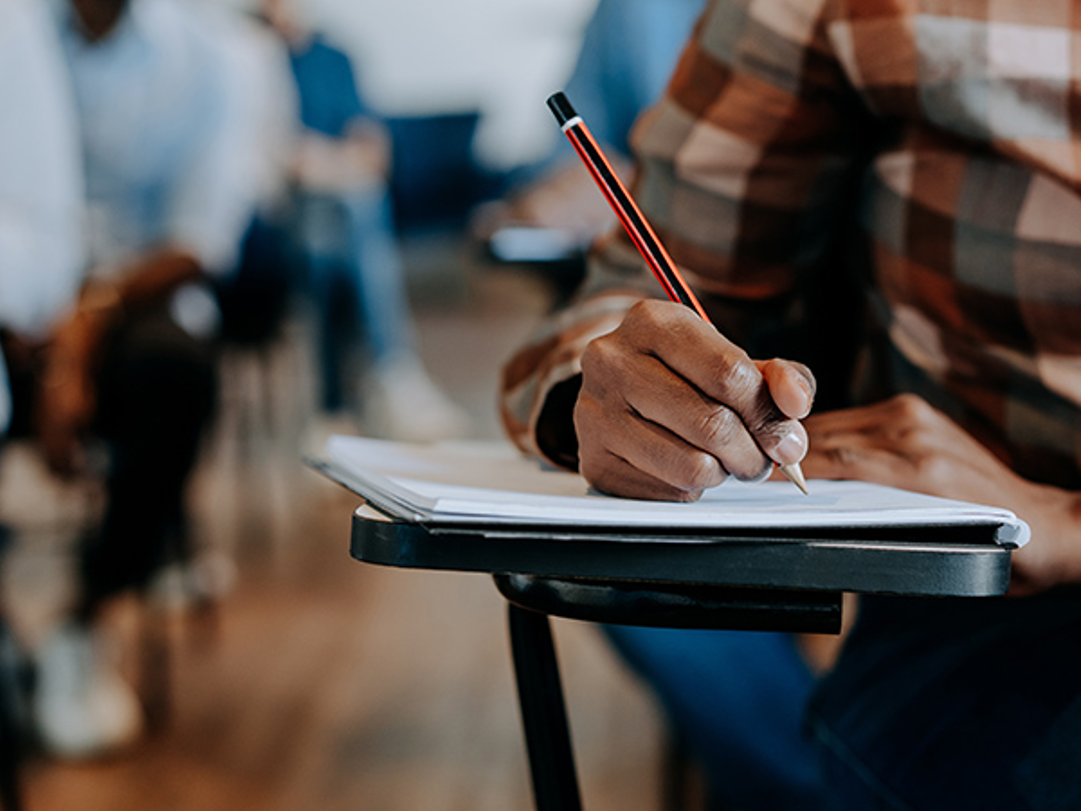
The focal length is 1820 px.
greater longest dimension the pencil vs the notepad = The notepad.
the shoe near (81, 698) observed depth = 1820 mm.
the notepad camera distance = 660 mm.
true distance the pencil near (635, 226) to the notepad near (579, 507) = 137 mm.
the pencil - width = 7 mm.
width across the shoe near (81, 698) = 95 mm.
